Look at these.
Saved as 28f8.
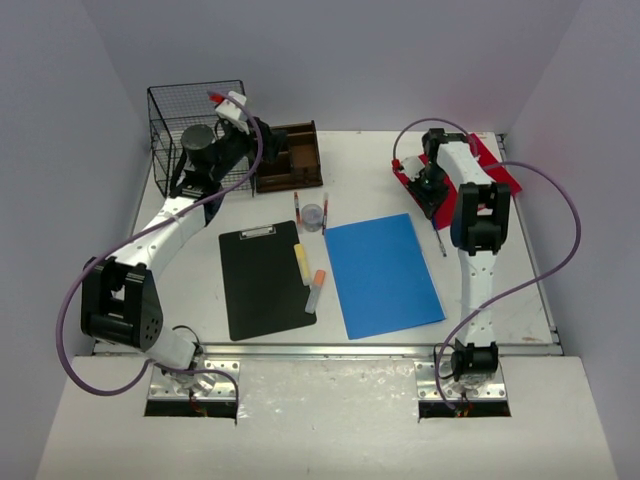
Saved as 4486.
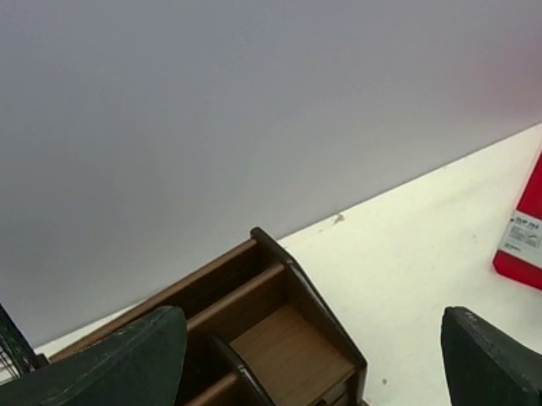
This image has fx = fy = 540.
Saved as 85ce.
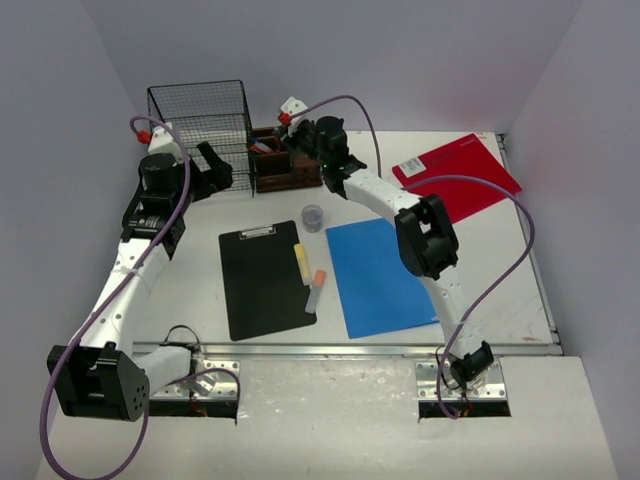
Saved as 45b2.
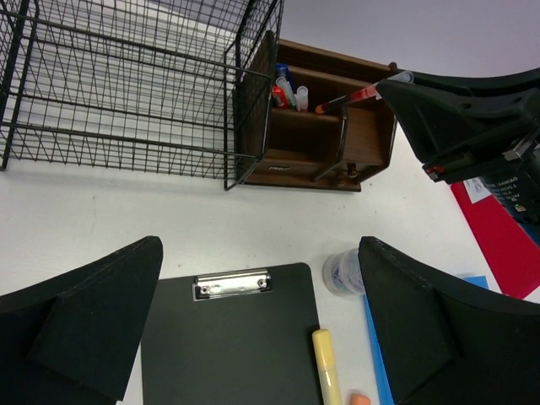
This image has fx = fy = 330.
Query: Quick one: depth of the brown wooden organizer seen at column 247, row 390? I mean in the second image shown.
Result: ~37.6 cm
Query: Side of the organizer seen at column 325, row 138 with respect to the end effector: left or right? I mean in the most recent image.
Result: right
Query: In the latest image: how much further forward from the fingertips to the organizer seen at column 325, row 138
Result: ~26.2 cm
